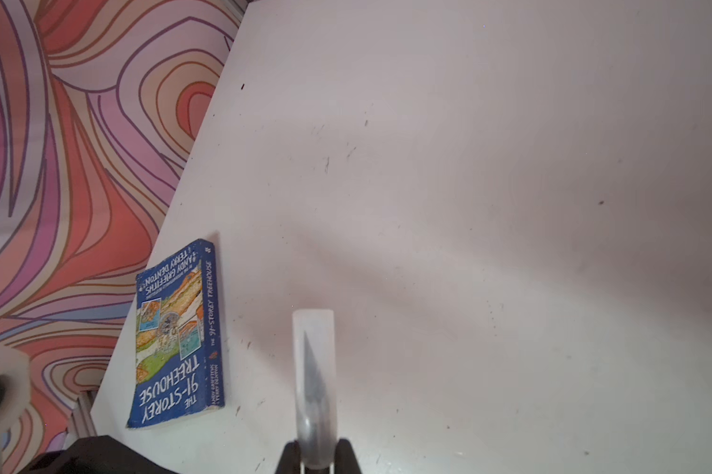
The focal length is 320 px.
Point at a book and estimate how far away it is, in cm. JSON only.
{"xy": [177, 326], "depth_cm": 39.2}
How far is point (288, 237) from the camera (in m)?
0.35
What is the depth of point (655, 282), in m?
0.17
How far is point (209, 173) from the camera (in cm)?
47.9
